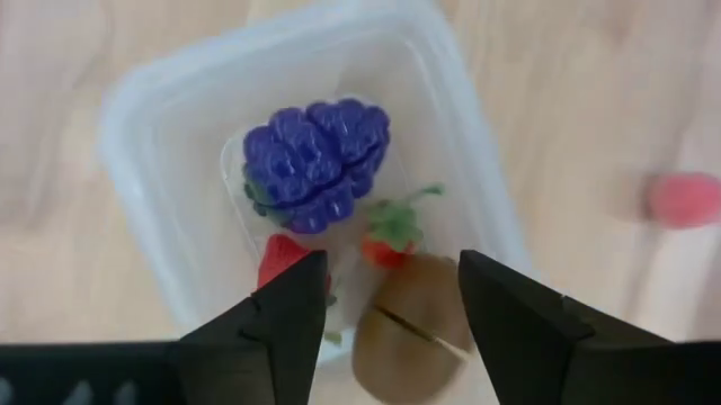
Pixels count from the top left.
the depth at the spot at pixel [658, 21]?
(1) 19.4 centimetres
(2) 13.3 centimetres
(1) 19.4 centimetres
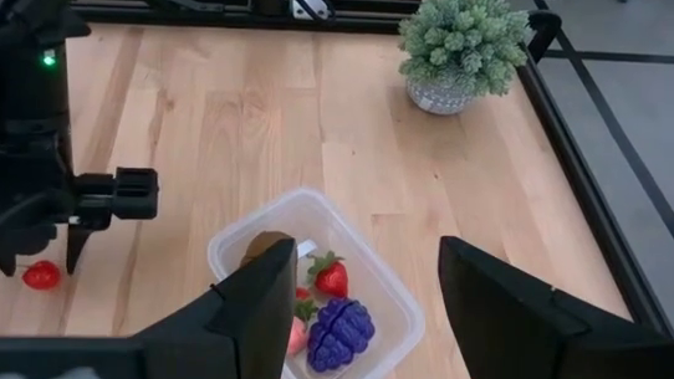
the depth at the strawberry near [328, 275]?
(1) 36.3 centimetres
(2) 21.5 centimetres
(1) 36.3 centimetres
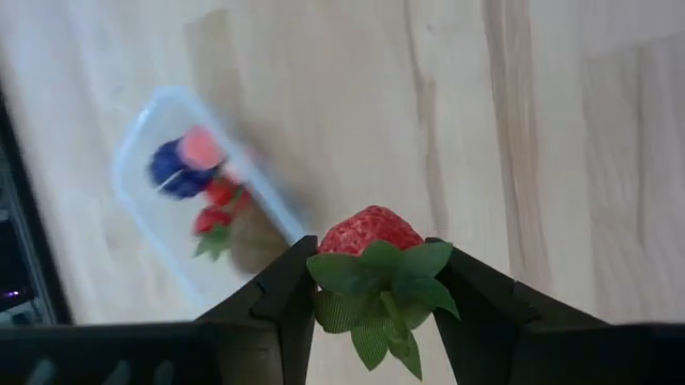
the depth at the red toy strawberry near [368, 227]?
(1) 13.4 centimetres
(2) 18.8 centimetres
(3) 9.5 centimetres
(3) 9.5 centimetres
